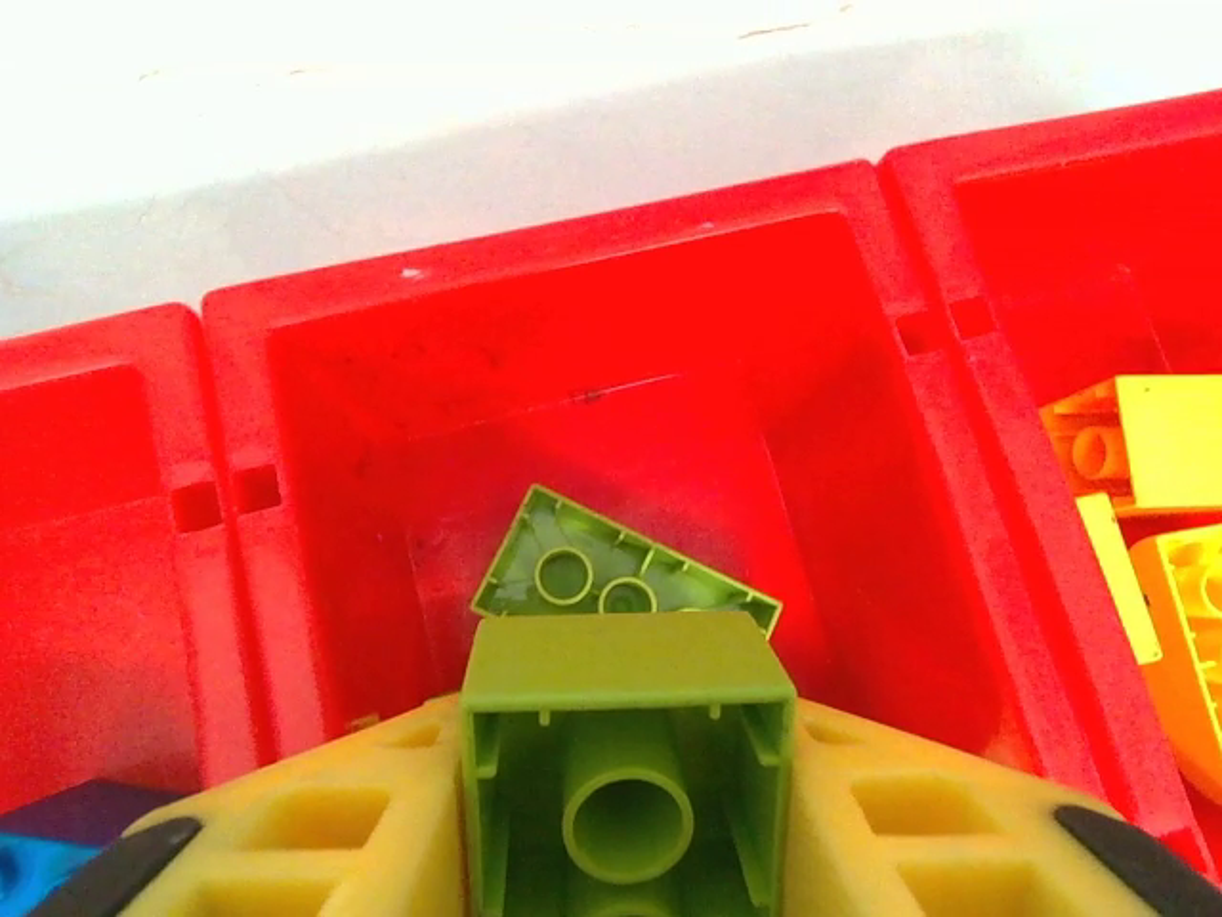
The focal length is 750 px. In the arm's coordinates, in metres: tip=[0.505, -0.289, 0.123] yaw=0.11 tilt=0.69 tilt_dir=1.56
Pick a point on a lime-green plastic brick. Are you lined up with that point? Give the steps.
Lime-green plastic brick: pixel (629, 734)
Spot straight below the gripper: (624, 737)
Error right in the picture ≈ -0.002 m
Error up in the picture ≈ 0.002 m
Picture right, in the arm's axes = (cos(yaw), sin(yaw)) = (cos(0.11), sin(0.11)) = (0.994, 0.110)
Picture up, in the arm's axes = (-sin(yaw), cos(yaw)) = (-0.110, 0.994)
Move = error right · picture right + error up · picture up = -0.002 · (0.994, 0.110) + 0.002 · (-0.110, 0.994) = (-0.002, 0.002) m
New position = tip + move = (0.505, -0.289) + (-0.002, 0.002) = (0.503, -0.287) m
Length of the move = √((-0.002)² + 0.002²) = 0.003 m
Lined up (within 0.02 m)? 0.003 < 0.02, so yes
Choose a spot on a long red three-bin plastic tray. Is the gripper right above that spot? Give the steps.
Long red three-bin plastic tray: pixel (575, 308)
Spot straight below the gripper: (624, 737)
Error right in the picture ≈ -0.005 m
Error up in the picture ≈ 0.074 m
Picture right, in the arm's axes = (cos(yaw), sin(yaw)) = (cos(0.11), sin(0.11)) = (0.994, 0.110)
Picture up, in the arm's axes = (-sin(yaw), cos(yaw)) = (-0.110, 0.994)
Move = error right · picture right + error up · picture up = -0.005 · (0.994, 0.110) + 0.074 · (-0.110, 0.994) = (-0.013, 0.073) m
New position = tip + move = (0.505, -0.289) + (-0.013, 0.073) = (0.492, -0.216) m
Length of the move = √((-0.013)² + 0.073²) = 0.074 m
Lined up (within 0.02 m)? 0.074 ≥ 0.02, so no
